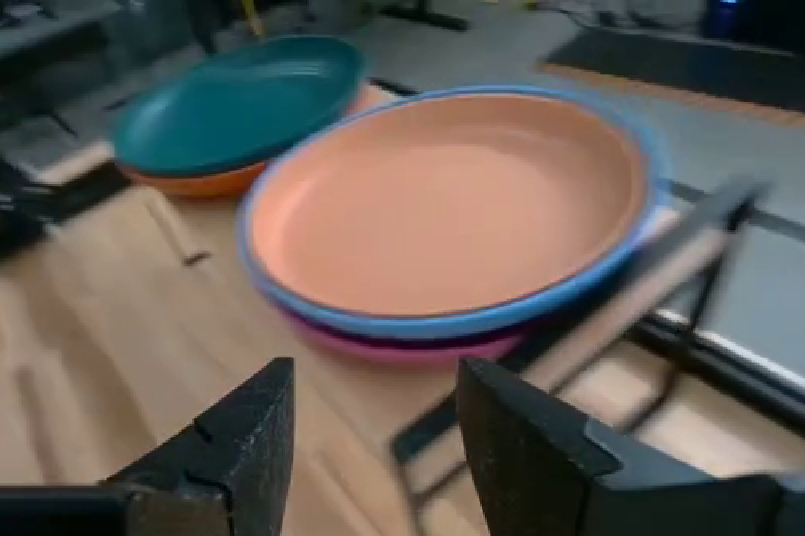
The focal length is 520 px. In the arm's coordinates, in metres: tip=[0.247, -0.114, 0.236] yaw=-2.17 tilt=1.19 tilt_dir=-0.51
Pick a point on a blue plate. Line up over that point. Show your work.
Blue plate: pixel (458, 325)
Where the gripper would land: below the image
Offset right in the image ≈ 0.025 m
Offset up in the image ≈ 0.062 m
Image right, in the arm's axes = (cos(yaw), sin(yaw)) = (cos(-2.17), sin(-2.17)) = (-0.564, -0.826)
Image up, in the arm's axes = (-sin(yaw), cos(yaw)) = (0.826, -0.564)
Move = offset right × image right + offset up × image up = 0.025 × (-0.564, -0.826) + 0.062 × (0.826, -0.564) = (0.037, -0.056) m
Goal = tip + move = (0.247, -0.114) + (0.037, -0.056) = (0.284, -0.170) m
Length of the move = √(0.037² + (-0.056)²) = 0.067 m
Lined up before the move (within 0.02 m)? 0.067 ≥ 0.02, so no
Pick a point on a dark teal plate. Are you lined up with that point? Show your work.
Dark teal plate: pixel (216, 120)
Where the gripper would land: below the image
Offset right in the image ≈ -0.114 m
Offset up in the image ≈ 0.318 m
Image right, in the arm's axes = (cos(yaw), sin(yaw)) = (cos(-2.17), sin(-2.17)) = (-0.564, -0.826)
Image up, in the arm's axes = (-sin(yaw), cos(yaw)) = (0.826, -0.564)
Move = offset right × image right + offset up × image up = -0.114 × (-0.564, -0.826) + 0.318 × (0.826, -0.564) = (0.327, -0.085) m
Goal = tip + move = (0.247, -0.114) + (0.327, -0.085) = (0.574, -0.199) m
Length of the move = √(0.327² + (-0.085)²) = 0.338 m
Lined up (within 0.02 m)? 0.338 ≥ 0.02, so no
